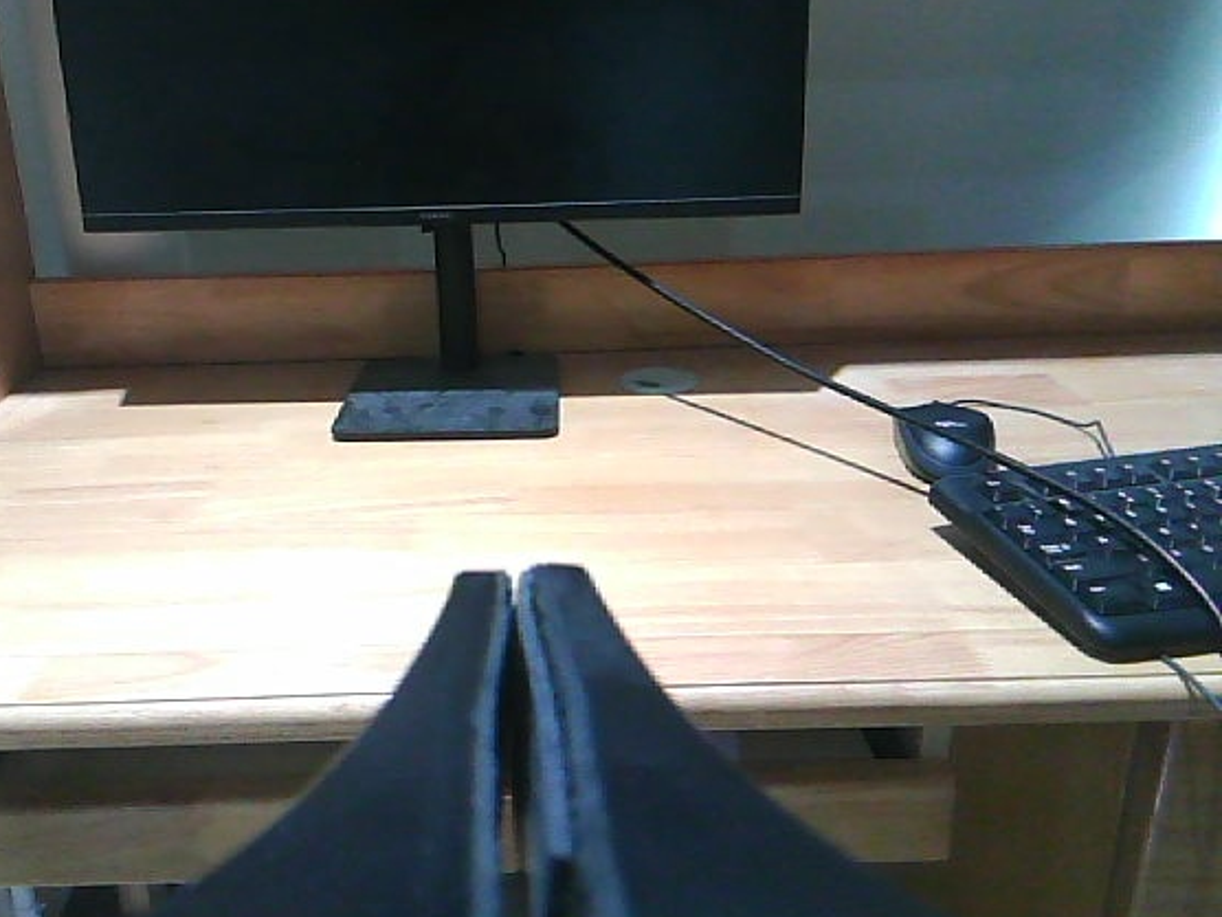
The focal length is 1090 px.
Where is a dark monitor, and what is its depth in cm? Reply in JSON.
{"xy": [431, 47], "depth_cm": 79.1}
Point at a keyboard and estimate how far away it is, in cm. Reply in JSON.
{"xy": [1102, 555], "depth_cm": 57.3}
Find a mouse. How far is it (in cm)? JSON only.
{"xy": [943, 434], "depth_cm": 69.2}
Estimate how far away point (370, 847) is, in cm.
6.8
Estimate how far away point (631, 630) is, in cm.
57.2
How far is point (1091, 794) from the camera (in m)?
0.605
